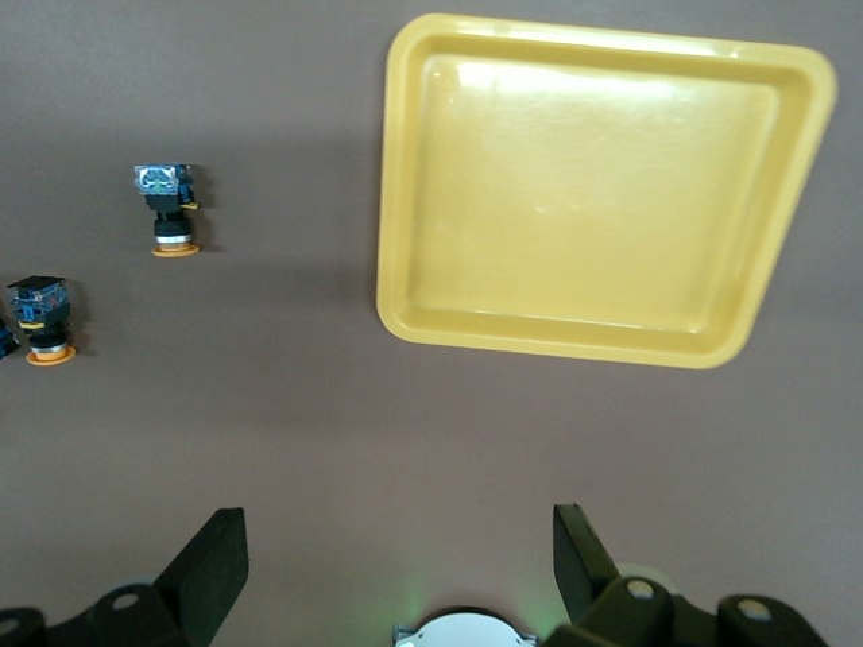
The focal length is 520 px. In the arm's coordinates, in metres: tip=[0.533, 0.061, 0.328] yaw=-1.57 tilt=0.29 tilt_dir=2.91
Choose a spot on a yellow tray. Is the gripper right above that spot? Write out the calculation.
Yellow tray: pixel (591, 189)
Spot straight below the gripper: (444, 247)
Gap right in the image ≈ 0.125 m
Gap up in the image ≈ 0.052 m
Image right, in the arm's axes = (cos(yaw), sin(yaw)) = (cos(-1.57), sin(-1.57)) = (0.001, -1.000)
Image up, in the arm's axes = (-sin(yaw), cos(yaw)) = (1.000, 0.001)
Move = gap right × image right + gap up × image up = 0.125 × (0.001, -1.000) + 0.052 × (1.000, 0.001) = (0.052, -0.125) m
Goal = tip + move = (0.533, 0.061) + (0.052, -0.125) = (0.585, -0.064) m
Length of the move = √(0.052² + (-0.125)²) = 0.135 m
Lined up (within 0.02 m)? 0.135 ≥ 0.02, so no
